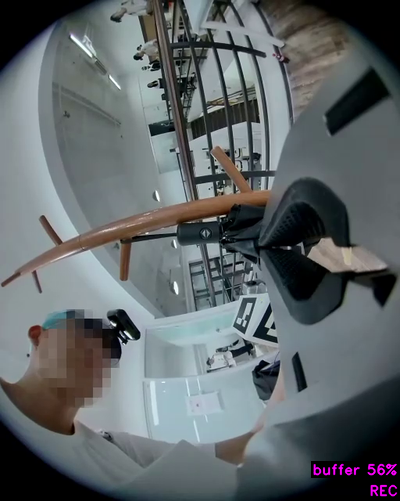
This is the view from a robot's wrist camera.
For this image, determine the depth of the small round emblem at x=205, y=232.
15 centimetres
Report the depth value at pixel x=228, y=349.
327 centimetres
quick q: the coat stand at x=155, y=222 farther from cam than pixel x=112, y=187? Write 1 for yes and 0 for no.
0
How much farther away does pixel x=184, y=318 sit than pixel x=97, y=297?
59 centimetres
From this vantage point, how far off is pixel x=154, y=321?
217 centimetres
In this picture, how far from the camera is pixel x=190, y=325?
221 centimetres
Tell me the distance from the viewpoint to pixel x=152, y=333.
223 centimetres
